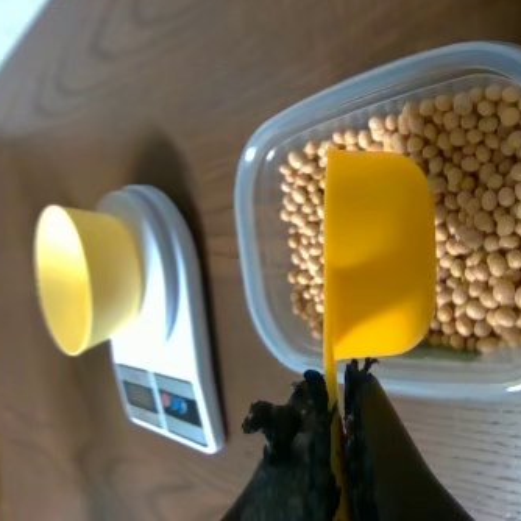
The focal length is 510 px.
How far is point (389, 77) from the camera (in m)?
0.184
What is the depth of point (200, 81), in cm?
38.6
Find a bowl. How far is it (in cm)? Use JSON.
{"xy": [432, 373], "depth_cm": 18.4}
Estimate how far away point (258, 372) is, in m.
0.367
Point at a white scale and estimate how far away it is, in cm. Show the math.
Position in the image: (169, 396)
Opposite edges: (137, 186), (174, 441)
Apparent size = sqrt((174 - 137)^2 + (441 - 186)^2) = 258 px
Real size: about 22.0 cm
Distance = focal length * real size / apparent size = 510 * 22.0 / 258 = 43.5 cm
